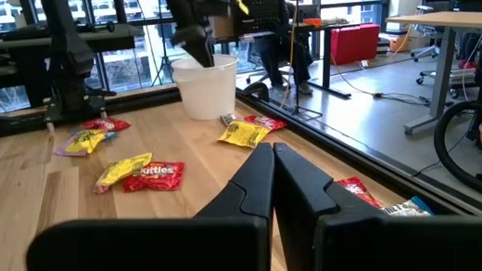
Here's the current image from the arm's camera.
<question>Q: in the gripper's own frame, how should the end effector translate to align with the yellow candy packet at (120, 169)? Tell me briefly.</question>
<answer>Slide 19.8 cm left and 19.1 cm down.</answer>
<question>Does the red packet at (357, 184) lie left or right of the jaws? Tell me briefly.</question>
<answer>Right for the red packet at (357, 184).</answer>
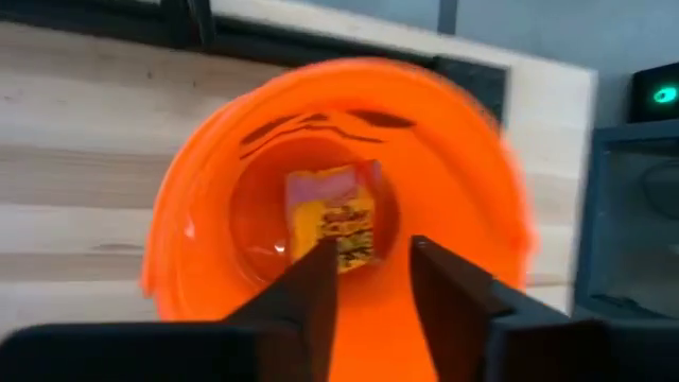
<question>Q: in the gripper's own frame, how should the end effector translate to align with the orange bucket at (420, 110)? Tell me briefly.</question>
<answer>Slide 2.1 cm right and 3.6 cm up.</answer>
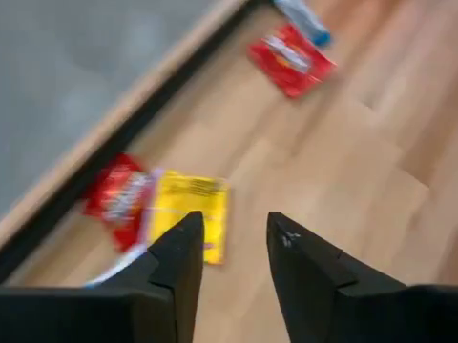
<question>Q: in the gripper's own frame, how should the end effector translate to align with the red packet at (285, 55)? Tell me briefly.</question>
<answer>Slide 7.7 cm right and 6.3 cm up.</answer>
